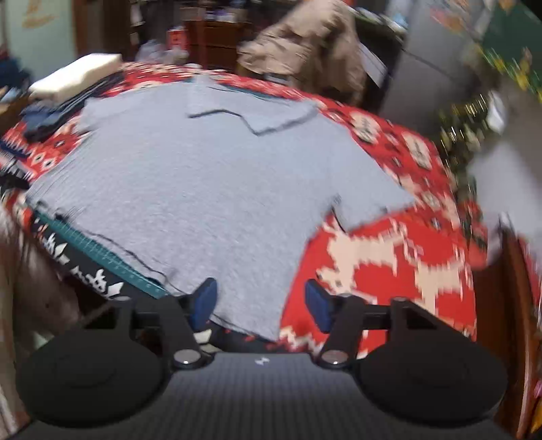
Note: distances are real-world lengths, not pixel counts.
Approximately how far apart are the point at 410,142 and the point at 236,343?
1.740ft

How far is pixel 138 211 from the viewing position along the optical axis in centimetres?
25.2

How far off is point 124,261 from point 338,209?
0.801 ft

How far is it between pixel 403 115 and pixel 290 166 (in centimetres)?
149.6

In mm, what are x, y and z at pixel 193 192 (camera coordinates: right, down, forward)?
(-76, -36, 279)

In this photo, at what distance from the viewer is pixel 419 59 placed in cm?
102.6

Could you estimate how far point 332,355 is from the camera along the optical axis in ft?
0.182

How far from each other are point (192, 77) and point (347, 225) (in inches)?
20.42

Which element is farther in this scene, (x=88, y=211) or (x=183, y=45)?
(x=183, y=45)

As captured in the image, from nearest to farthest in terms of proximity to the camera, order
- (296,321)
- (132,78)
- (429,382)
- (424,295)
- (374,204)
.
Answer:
(429,382), (296,321), (424,295), (374,204), (132,78)

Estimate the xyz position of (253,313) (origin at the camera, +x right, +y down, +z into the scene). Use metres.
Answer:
(-0.006, 0.076, 0.203)

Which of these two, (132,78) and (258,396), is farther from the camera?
(132,78)

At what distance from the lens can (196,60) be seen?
1705mm

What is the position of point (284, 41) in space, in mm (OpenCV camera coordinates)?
(114, -850, 948)

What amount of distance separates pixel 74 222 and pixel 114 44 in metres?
2.945

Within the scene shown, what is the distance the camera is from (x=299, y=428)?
3.4 centimetres

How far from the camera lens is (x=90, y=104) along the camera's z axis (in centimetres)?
40.2

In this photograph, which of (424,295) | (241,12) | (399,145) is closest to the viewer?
(424,295)

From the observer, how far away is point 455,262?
26.9 cm

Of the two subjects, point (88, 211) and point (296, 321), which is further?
point (88, 211)

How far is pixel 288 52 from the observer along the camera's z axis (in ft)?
3.061

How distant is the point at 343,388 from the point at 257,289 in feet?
0.576

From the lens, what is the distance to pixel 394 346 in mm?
54
